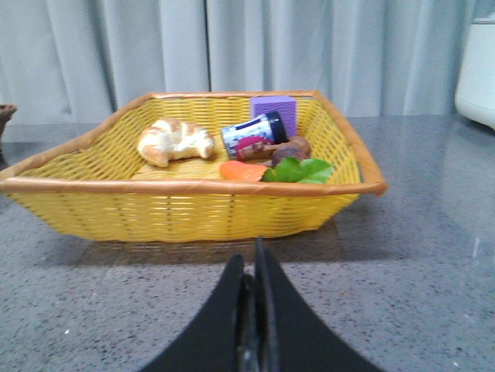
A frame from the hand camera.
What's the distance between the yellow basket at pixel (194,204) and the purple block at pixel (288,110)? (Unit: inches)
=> Approximately 11.2 in
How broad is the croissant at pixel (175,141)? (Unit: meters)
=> Approximately 0.054 m
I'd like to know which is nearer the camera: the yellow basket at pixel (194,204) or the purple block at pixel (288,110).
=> The yellow basket
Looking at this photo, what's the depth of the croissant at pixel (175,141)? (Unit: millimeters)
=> Approximately 493 mm
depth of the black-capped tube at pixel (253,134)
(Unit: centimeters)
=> Approximately 46.9 cm
